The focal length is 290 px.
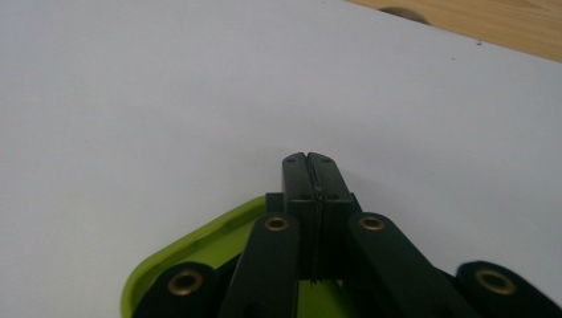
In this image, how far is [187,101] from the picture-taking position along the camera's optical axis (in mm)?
157

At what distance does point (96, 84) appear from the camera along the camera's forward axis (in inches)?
6.43

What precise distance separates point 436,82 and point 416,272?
0.459ft

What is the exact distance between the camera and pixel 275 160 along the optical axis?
141 mm

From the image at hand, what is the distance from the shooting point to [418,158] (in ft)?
0.462

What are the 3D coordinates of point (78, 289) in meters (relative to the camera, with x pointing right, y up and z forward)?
(-0.082, -0.054, 0.117)

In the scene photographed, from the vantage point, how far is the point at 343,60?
169 mm

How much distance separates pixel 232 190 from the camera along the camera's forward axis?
5.31 inches

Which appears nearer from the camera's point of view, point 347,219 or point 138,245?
point 347,219

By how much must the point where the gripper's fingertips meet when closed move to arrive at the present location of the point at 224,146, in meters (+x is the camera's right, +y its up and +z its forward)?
(-0.037, 0.013, 0.033)

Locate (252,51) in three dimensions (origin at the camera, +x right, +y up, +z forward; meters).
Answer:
(-0.017, 0.065, 0.174)

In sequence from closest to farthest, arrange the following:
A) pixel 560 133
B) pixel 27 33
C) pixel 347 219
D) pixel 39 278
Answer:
pixel 347 219 < pixel 39 278 < pixel 560 133 < pixel 27 33

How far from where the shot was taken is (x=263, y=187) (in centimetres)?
13.5

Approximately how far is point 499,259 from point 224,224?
0.384ft

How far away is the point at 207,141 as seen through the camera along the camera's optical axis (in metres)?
0.147

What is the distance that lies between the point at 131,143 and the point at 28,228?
57 millimetres

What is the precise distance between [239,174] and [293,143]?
0.102 feet

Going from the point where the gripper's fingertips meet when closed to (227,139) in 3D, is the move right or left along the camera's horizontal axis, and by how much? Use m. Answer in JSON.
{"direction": "left", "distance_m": 0.036}

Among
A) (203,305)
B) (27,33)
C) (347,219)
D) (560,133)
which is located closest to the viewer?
(203,305)

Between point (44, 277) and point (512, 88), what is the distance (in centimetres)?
24.7

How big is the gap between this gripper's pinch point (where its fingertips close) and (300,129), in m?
0.043

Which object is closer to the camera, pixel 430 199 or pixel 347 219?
pixel 347 219

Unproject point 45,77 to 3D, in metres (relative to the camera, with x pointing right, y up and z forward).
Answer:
(-0.136, 0.047, 0.166)

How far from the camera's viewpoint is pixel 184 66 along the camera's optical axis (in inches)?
6.63

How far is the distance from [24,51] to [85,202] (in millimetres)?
116

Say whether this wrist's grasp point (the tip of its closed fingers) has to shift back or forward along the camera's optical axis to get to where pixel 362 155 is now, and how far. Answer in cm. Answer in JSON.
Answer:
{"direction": "forward", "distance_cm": 2.9}
